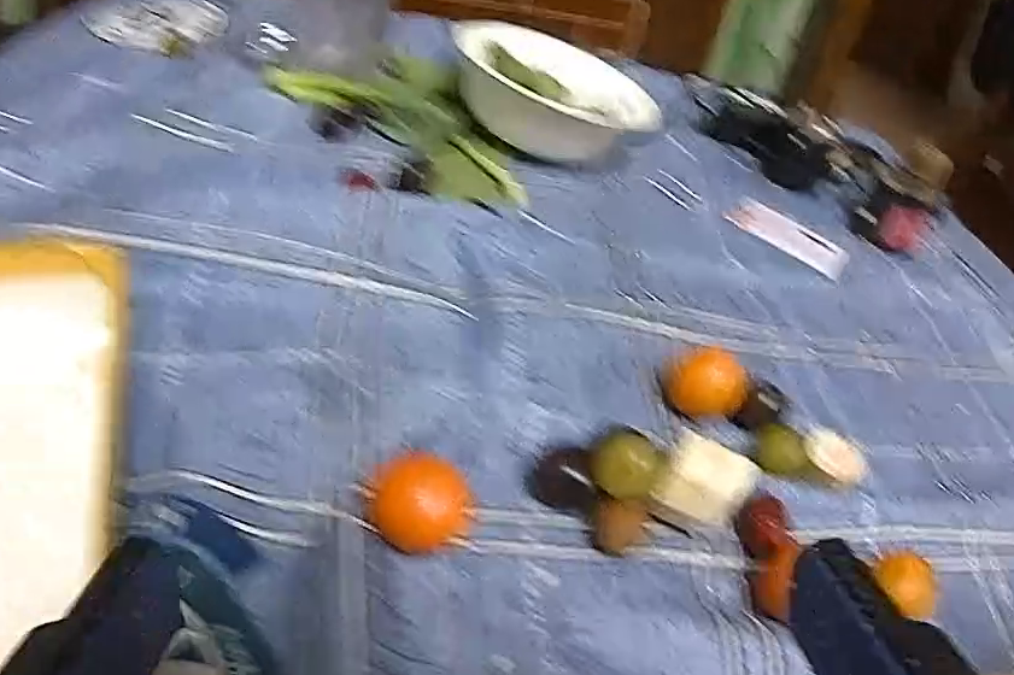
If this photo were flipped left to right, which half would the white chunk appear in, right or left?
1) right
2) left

2

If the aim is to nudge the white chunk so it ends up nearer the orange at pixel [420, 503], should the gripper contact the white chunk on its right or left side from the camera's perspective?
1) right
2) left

1

